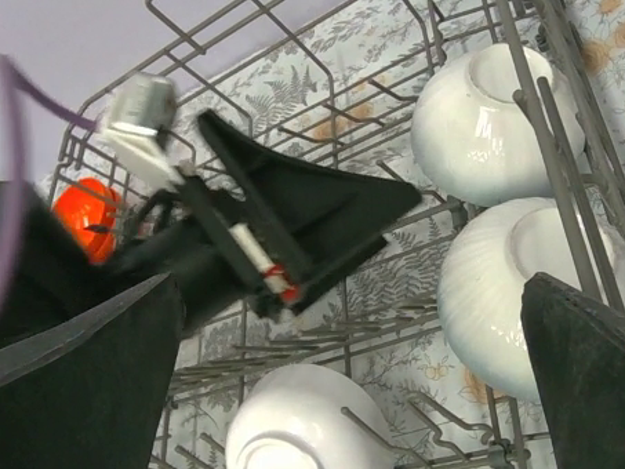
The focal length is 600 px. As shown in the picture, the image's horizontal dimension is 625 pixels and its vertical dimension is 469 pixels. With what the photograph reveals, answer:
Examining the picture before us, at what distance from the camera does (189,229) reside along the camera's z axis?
0.319m

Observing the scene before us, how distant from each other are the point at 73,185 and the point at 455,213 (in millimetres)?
453

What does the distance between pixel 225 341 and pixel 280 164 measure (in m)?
0.340

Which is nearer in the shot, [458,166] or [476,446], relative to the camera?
[458,166]

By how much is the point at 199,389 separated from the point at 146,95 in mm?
354

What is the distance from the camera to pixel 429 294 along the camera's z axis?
1.566 ft

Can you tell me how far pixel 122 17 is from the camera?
2.367 feet

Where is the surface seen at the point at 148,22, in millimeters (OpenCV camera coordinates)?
(-198, -257, 728)

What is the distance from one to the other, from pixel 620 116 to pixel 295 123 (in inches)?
13.51

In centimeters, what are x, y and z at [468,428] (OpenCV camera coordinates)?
(10.9, 13.4, 41.1)

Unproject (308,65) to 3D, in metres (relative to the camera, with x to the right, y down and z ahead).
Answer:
(-0.004, -0.198, 0.693)

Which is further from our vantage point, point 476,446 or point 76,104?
point 76,104

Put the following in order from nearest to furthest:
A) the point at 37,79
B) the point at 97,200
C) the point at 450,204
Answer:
1. the point at 450,204
2. the point at 97,200
3. the point at 37,79

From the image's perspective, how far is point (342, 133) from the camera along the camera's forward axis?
0.611 meters

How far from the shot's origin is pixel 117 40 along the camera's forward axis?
29.67 inches

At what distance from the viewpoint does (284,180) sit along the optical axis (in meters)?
0.302

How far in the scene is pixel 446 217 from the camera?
49.6 centimetres

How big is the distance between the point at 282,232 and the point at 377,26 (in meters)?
0.436

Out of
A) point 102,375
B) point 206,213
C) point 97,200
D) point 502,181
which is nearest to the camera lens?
point 102,375

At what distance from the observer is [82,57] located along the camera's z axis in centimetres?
77.4

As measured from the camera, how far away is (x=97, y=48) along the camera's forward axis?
765mm

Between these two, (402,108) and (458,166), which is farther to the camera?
(402,108)

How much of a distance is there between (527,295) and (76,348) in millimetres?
101
